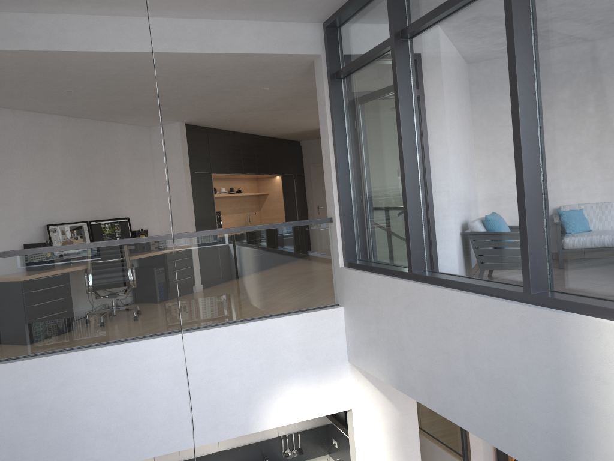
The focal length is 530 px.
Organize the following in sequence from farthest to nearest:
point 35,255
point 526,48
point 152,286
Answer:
point 152,286 → point 35,255 → point 526,48

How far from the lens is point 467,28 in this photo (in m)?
3.42

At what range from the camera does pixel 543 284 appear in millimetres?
2992

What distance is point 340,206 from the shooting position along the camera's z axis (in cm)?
526

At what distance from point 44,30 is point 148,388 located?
314 centimetres

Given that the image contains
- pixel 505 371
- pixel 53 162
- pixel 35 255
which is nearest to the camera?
pixel 505 371

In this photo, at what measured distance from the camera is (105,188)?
766 cm

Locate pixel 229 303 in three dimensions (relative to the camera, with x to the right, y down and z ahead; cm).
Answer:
(-73, 69, 503)

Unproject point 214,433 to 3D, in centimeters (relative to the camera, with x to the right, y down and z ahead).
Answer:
(-85, 187, 490)

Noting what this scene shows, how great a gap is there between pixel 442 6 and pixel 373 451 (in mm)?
4253

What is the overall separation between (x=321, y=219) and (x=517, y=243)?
2408mm

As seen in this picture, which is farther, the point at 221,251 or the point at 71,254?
the point at 221,251

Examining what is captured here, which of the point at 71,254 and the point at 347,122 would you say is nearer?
the point at 71,254

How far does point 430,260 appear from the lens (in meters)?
4.09

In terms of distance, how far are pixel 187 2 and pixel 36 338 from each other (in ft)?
10.1

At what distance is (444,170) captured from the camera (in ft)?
12.5

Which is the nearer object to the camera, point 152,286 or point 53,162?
point 152,286

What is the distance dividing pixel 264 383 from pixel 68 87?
145 inches

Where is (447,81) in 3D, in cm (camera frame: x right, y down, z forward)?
(97, -103, 367)

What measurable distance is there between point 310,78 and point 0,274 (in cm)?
378

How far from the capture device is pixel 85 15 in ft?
14.6

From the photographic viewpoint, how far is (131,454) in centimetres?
465

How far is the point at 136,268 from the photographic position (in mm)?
4731
